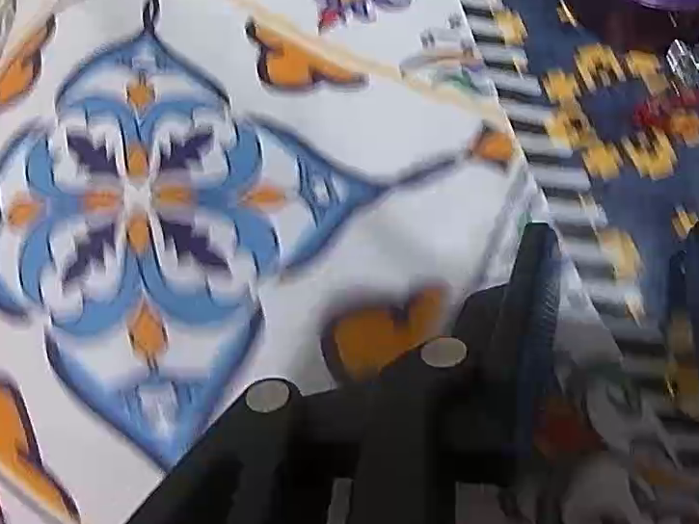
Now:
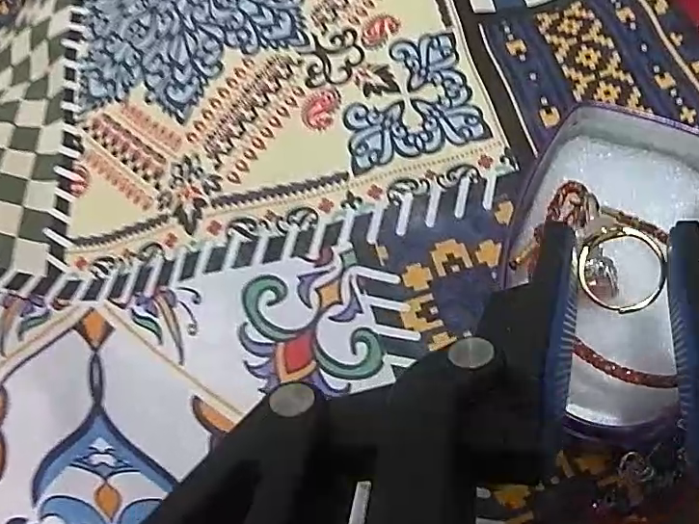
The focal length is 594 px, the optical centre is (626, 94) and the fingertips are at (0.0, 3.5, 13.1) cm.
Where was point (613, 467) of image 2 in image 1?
[664, 65]
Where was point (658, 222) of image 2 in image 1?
out of view
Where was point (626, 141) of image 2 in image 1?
out of view
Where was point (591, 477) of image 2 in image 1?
[642, 82]
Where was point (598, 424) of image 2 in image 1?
out of view
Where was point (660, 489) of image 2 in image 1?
out of view
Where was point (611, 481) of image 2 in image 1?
[662, 86]
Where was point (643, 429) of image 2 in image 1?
out of view
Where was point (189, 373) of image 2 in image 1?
[248, 1]
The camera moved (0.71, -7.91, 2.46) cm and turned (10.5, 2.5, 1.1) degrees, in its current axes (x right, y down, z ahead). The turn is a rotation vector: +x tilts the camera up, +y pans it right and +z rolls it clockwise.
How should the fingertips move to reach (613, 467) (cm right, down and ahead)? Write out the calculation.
Same point in image 1: (664, 65)
Lens distortion: too large to triangulate
Depth ≈ 14.1 cm
Right of the camera ≈ -0.4 cm
Down from the camera ≈ 10.3 cm
From the fingertips = (right, down, depth) - fingertips = (-0.4, 10.3, 14.1) - (0.0, 3.5, 13.1) = (-0.4, 6.8, 1.0) cm
Would closing now pinch that exact spot? no
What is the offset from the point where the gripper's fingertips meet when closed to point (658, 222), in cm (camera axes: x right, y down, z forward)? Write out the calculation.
Same point in image 1: out of view, so can't triangulate
Depth ≈ 17.2 cm
Right of the camera = (x - centre x) * depth / focal length = (658 - 626) * 17.2 / 594 = 0.9 cm
Down from the camera = (y - centre y) * depth / focal length = (222 - 94) * 17.2 / 594 = 3.7 cm
From the fingertips = (right, down, depth) - fingertips = (0.9, 3.7, 17.2) - (0.0, 3.5, 13.1) = (0.9, 0.2, 4.1) cm
Would closing now pinch that exact spot? no
